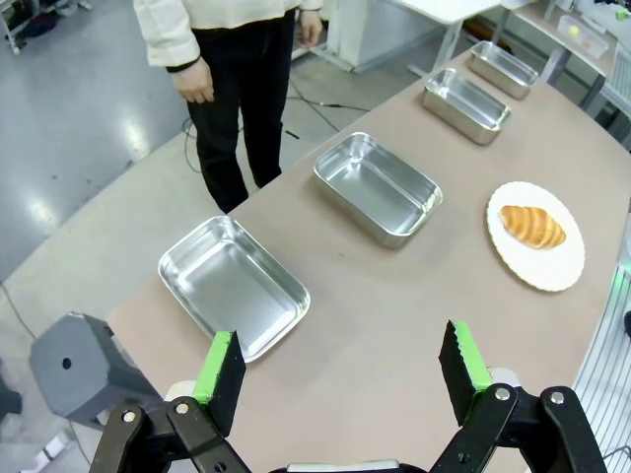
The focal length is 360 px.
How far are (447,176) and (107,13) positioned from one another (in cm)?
371.7

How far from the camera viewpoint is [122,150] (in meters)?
1.75

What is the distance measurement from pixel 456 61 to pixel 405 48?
180.8 centimetres

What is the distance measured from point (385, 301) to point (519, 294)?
231 millimetres

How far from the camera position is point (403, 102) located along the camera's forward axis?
0.71 metres

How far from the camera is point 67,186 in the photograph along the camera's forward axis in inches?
63.71

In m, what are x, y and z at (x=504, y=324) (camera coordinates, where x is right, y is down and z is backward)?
(0.289, 0.127, -0.486)

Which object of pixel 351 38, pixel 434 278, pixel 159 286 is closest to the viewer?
pixel 159 286

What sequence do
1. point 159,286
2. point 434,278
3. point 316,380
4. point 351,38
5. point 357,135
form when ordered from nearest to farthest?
point 316,380 < point 159,286 < point 434,278 < point 357,135 < point 351,38

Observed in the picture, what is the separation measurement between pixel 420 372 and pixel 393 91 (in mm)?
2012

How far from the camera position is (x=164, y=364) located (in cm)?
43.0

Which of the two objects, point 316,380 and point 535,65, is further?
point 535,65

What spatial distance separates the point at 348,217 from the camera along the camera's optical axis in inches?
21.55

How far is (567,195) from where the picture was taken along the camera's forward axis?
2.057 feet

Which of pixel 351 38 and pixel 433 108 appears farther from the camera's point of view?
pixel 351 38

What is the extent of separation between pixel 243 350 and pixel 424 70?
238.5 cm

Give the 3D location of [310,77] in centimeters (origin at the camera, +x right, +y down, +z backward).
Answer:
(-3.3, -103.5, -209.3)

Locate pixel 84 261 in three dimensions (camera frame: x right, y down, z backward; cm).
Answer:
(-108.3, 9.3, -143.6)

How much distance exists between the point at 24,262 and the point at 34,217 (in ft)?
0.89

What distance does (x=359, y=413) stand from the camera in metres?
0.42

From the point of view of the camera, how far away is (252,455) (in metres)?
0.38

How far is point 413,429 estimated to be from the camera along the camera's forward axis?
41.1 cm

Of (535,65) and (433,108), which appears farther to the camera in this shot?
(535,65)
